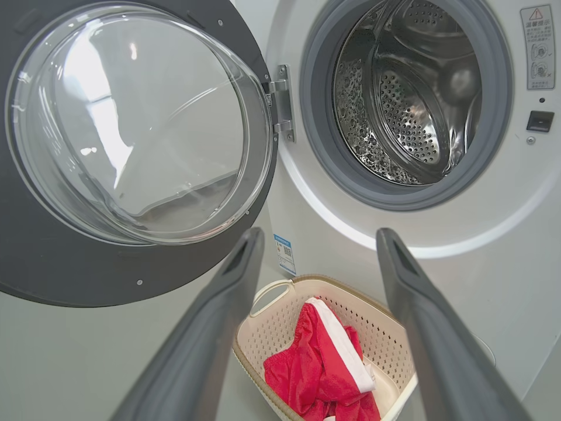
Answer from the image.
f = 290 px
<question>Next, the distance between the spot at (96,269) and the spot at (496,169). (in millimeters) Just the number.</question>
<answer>487</answer>
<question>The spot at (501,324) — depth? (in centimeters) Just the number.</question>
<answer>37.6</answer>
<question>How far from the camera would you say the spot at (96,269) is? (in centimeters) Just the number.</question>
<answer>35.1</answer>
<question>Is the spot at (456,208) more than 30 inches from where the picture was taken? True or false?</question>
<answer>false</answer>
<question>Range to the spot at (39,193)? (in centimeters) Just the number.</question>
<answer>29.1</answer>
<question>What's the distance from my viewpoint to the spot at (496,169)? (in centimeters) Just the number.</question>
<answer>31.9</answer>
